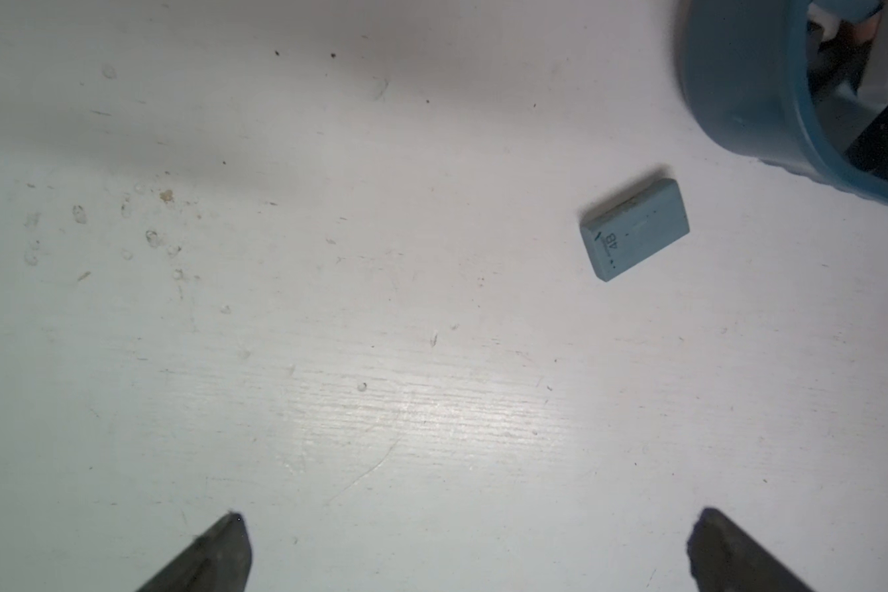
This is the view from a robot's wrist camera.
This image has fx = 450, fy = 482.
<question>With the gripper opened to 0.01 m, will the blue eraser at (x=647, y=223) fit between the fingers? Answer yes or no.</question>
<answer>no</answer>
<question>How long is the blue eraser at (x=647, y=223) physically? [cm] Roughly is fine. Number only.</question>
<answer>5</answer>
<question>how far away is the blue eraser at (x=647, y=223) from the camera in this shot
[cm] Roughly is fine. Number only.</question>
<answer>19</answer>
